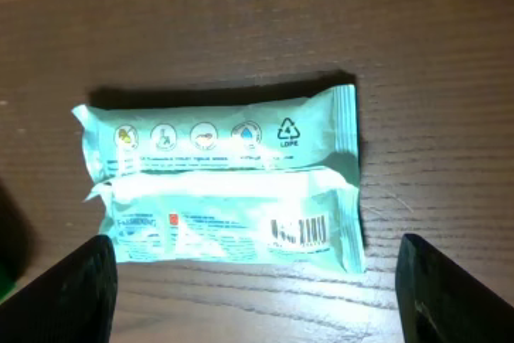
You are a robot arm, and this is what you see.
Q1. What is the separation between the fingertips and the light-blue packet @ (x=228, y=180)? A rough figure will do.
A1. 11 cm

